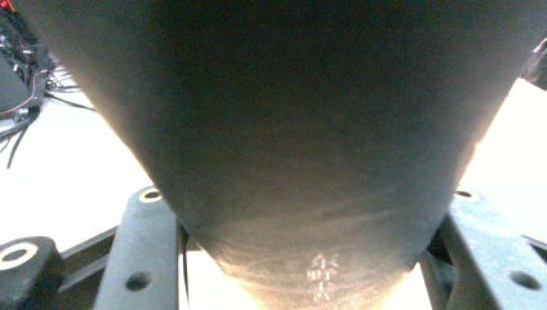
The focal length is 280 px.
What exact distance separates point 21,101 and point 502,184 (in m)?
1.58

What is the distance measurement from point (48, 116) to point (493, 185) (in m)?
1.56

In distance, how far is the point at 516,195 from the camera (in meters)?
0.28

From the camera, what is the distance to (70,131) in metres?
1.18

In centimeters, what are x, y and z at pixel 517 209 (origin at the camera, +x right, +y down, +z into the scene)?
(23.6, 5.3, 26.8)

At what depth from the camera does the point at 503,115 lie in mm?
379

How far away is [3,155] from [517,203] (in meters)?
1.49

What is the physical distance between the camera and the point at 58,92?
1358 millimetres

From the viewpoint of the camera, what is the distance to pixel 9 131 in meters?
1.13

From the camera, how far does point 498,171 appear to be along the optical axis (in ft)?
0.99

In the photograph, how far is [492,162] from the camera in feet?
1.02

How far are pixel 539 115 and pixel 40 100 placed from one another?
1680 millimetres

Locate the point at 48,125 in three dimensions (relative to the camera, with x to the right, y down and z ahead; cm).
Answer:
(-96.9, -12.6, 119.4)

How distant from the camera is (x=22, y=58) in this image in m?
1.23
